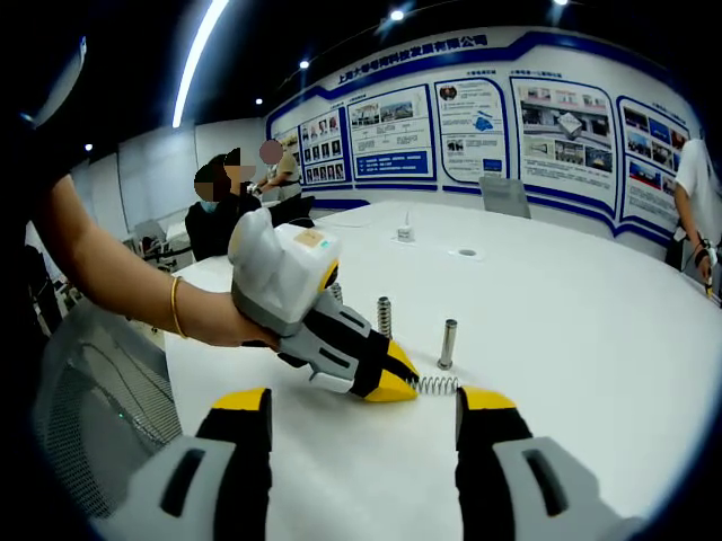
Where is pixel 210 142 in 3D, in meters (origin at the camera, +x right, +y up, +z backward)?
(-3.005, 2.640, -3.304)

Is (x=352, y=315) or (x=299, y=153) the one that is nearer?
(x=352, y=315)

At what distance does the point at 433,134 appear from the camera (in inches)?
77.71

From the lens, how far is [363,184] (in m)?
2.89

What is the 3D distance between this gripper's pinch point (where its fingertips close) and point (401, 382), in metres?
0.08

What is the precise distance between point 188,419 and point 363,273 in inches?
15.08

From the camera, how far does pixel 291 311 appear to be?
0.15m

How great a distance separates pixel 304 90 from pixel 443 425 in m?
4.20

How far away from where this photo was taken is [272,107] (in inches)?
137.32

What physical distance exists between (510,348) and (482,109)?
7.290ft

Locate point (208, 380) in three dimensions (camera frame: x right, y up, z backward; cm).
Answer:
(-19.0, -12.3, -22.1)

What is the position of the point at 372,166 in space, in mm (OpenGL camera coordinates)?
(90, 1371, -2667)

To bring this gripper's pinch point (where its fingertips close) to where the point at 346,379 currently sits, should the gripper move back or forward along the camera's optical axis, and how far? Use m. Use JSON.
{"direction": "forward", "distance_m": 0.042}

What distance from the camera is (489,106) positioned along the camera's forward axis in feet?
4.80

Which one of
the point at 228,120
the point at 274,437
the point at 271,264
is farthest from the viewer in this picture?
the point at 228,120

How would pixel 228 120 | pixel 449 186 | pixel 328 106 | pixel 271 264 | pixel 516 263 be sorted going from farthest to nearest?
pixel 228 120 → pixel 328 106 → pixel 449 186 → pixel 516 263 → pixel 271 264

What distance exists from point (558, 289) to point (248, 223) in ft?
1.57

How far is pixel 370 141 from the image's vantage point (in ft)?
8.22

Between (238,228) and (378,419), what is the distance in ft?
0.62

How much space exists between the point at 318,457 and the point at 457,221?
31.94 inches

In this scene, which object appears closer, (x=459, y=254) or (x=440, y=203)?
(x=459, y=254)

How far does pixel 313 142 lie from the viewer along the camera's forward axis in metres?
3.15

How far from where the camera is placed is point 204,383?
0.21 meters

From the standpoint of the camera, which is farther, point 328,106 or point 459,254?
point 328,106

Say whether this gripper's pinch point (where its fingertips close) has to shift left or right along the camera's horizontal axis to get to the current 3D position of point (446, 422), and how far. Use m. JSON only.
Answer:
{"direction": "right", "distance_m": 0.066}

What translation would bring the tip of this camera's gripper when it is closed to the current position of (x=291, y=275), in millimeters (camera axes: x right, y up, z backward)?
(-50, 64, -17)

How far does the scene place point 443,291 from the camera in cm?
37.1
